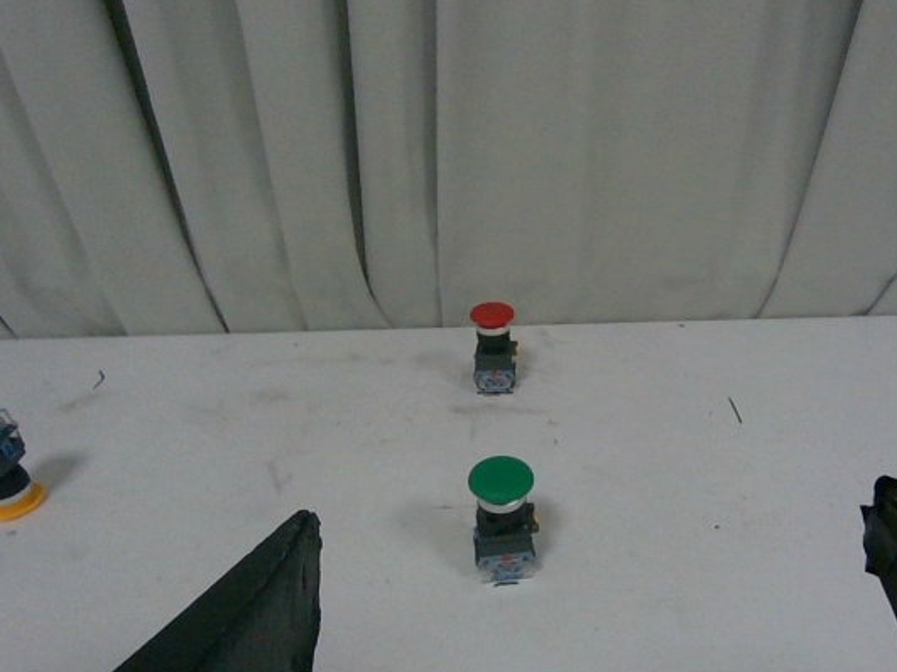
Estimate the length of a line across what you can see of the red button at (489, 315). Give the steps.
Physical size ≈ 3.7 cm
Opposite edges: (470, 315), (514, 315)
Apparent size = 514 - 470 = 44 px
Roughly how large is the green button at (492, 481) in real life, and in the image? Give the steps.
Physical size ≈ 3.8 cm
Opposite edges: (468, 481), (532, 481)
Apparent size = 532 - 468 = 64 px
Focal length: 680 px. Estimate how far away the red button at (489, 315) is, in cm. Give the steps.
Distance from the camera = focal length * physical size / apparent size = 680 * 3.7 / 44 = 57.2 cm
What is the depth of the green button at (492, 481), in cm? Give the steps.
Distance from the camera = focal length * physical size / apparent size = 680 * 3.8 / 64 = 40.4 cm
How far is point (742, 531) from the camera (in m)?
0.453
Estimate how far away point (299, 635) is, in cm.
9.1
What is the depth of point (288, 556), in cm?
8.6
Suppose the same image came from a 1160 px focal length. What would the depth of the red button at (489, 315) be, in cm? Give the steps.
Distance from the camera = focal length * physical size / apparent size = 1160 * 3.7 / 44 = 97.5 cm
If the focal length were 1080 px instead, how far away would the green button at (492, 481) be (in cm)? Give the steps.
Distance from the camera = focal length * physical size / apparent size = 1080 * 3.8 / 64 = 64.1 cm
